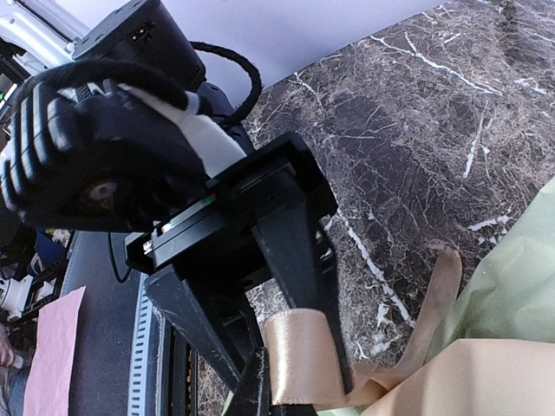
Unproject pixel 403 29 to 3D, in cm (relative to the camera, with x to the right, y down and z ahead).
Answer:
(23.7, -31.7, 42.2)

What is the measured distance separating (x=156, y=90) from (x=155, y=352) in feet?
1.146

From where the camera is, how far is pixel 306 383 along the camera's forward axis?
0.219 feet

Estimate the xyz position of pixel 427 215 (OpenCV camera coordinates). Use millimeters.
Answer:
(144, 6, 244)

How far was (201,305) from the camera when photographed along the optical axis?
4.34 inches

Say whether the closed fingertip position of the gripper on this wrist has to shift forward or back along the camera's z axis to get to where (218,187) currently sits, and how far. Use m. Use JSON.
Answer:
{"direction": "forward", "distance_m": 0.030}

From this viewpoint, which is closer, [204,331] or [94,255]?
[204,331]

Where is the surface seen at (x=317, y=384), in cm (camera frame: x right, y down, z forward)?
(1.2, 4.5, 6.7)

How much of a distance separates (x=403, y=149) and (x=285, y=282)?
0.256 m

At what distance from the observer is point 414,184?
0.268m

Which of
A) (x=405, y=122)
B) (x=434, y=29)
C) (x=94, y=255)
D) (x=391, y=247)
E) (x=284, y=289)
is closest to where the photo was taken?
(x=284, y=289)

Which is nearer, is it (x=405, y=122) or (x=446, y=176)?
(x=446, y=176)

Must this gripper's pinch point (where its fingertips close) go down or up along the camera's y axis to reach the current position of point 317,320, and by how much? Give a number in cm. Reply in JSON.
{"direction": "up", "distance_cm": 1.9}

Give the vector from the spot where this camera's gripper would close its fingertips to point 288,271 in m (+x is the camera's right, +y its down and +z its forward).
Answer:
(0.006, -0.030, 0.010)

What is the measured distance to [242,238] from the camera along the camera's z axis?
121 mm

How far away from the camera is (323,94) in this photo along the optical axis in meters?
0.435

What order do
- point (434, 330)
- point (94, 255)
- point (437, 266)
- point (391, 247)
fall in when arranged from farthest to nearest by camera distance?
point (94, 255) > point (391, 247) > point (437, 266) > point (434, 330)

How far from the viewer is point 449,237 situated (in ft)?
0.728

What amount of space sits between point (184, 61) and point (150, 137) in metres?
0.095

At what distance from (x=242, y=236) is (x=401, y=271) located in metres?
0.171

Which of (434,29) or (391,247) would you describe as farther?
(434,29)

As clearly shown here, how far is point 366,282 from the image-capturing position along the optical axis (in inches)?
9.66

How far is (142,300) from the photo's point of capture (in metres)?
0.394

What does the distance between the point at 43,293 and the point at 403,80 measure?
3.051 feet

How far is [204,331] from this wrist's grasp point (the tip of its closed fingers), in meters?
0.029

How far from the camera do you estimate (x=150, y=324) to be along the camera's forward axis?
1.176ft

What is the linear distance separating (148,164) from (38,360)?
75.3 centimetres
